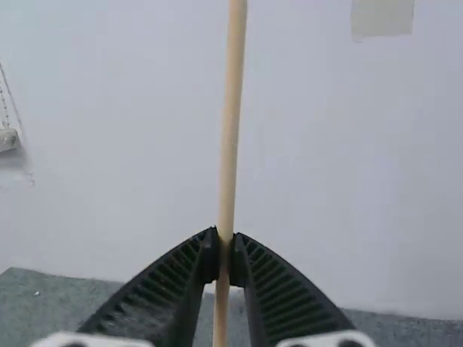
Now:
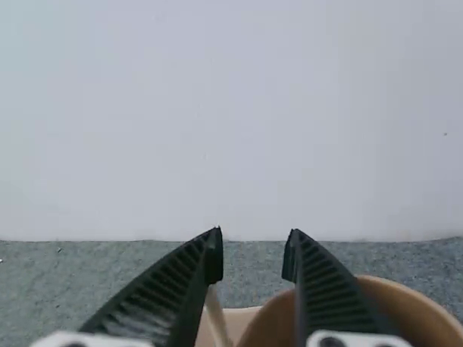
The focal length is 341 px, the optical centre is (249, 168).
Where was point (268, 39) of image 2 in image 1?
[313, 116]
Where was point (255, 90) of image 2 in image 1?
[297, 159]
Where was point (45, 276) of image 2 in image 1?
[79, 314]
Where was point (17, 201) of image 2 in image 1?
[62, 237]
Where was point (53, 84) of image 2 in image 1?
[116, 138]
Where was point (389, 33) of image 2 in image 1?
[426, 121]
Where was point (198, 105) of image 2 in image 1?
[242, 167]
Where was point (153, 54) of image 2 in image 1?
[208, 120]
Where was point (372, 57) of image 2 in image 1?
[409, 140]
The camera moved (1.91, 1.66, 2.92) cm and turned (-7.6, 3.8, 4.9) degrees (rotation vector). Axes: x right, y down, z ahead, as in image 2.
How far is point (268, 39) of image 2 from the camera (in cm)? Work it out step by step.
Match in image 1: (313, 116)
Lens distortion: small
Corrected for the turn = (313, 116) rotated by (7.6, -3.8, -4.9) degrees = (285, 65)
Parallax in y = 65 - 39 = 26 px
Pixels from centre = 65 - 168 = -103 px
Depth = (focal length * move down - pixels from centre * move ahead) / parallax = (341 * 1.66 - (-103) * 2.92) / 26 = (566.06 - (-300.76)) / 26 = 866.82 / 26 = 33.3 cm
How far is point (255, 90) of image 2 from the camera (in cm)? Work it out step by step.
Match in image 1: (297, 159)
Lens distortion: small
Corrected for the turn = (297, 159) rotated by (7.6, -3.8, -4.9) degrees = (272, 110)
Parallax in y = 110 - 90 = 20 px
Pixels from centre = 110 - 168 = -58 px
Depth = (focal length * move down - pixels from centre * move ahead) / parallax = (341 * 1.66 - (-58) * 2.92) / 20 = (566.06 - (-169.36)) / 20 = 735.42 / 20 = 36.8 cm
